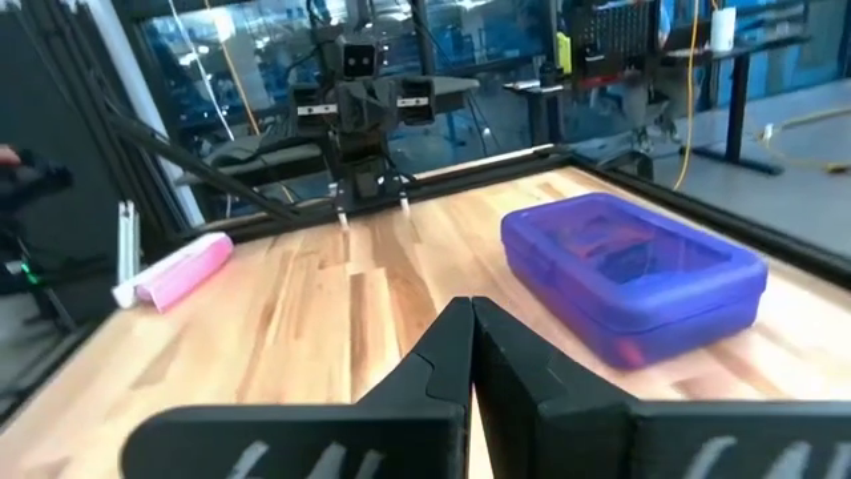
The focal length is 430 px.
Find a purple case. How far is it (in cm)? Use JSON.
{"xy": [648, 285], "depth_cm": 31.2}
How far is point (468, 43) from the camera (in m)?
3.459
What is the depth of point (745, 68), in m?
2.707
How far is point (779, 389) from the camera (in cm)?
27.6
